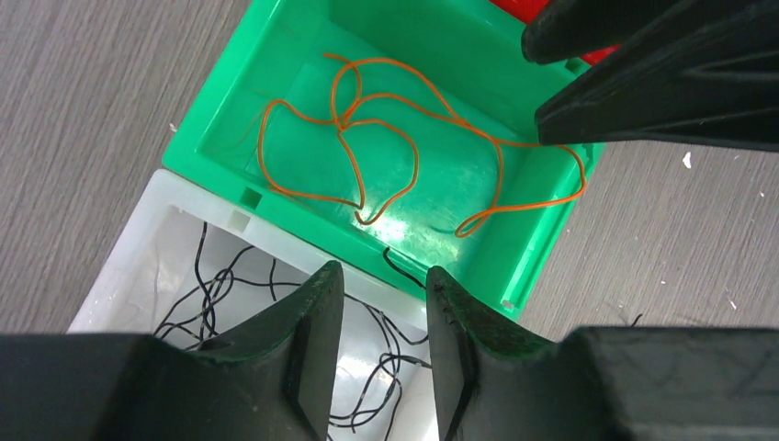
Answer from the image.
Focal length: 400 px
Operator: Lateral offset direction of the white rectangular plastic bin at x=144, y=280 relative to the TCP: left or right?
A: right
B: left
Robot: B: left
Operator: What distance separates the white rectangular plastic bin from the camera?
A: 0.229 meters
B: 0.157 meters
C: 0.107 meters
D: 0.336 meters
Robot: B: 0.157 meters
